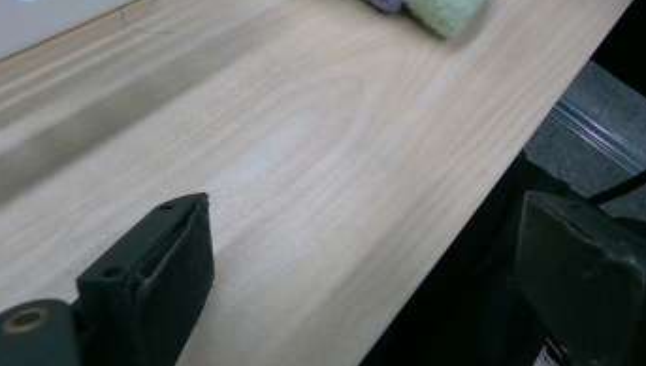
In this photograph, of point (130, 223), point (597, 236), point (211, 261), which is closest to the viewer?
point (597, 236)

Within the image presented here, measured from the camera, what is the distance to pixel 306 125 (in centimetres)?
14.0

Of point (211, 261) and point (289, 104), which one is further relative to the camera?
point (289, 104)

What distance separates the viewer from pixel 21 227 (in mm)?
106

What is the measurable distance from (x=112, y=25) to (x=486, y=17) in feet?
0.522

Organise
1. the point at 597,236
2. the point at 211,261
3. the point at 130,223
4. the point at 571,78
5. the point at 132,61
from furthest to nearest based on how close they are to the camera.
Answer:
the point at 571,78 → the point at 132,61 → the point at 130,223 → the point at 211,261 → the point at 597,236

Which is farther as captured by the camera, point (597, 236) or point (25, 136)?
point (25, 136)

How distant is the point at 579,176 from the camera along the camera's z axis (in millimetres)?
983

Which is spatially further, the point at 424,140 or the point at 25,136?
the point at 424,140

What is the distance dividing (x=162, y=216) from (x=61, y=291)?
1.78 inches

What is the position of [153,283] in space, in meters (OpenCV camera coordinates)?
(-0.027, 0.016, 0.065)

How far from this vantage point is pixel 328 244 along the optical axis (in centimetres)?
12.1

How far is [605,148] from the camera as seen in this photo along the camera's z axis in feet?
3.434

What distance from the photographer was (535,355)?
0.198 metres

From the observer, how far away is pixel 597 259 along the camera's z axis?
0.069 metres

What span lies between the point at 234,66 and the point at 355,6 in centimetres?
6.3

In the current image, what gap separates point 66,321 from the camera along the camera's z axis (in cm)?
5.8

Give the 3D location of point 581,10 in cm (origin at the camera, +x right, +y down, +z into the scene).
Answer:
(13.5, -9.0, 20.8)

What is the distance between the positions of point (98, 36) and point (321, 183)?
0.091 meters

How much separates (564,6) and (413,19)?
92mm

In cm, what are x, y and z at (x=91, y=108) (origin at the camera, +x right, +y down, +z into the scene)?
(-7.1, -2.3, 12.7)

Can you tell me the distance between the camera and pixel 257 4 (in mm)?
163

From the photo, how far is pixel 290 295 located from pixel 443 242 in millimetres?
51
